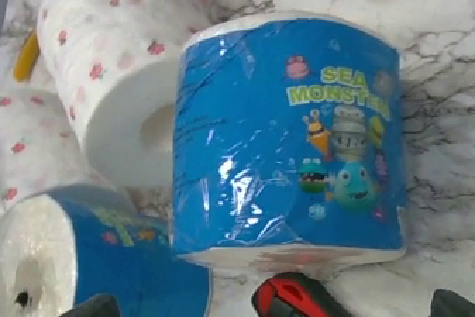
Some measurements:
Q1. Does the blue roll located at column 289, row 178 fall inside a 0.013 metres band around the gripper's pointing axis? (Note: this means at most that distance away.)
A1. no

Q2. would the gripper's fingertips end up beyond the blue roll located at column 289, row 178 after going 0.04 metres forward?
A2. no

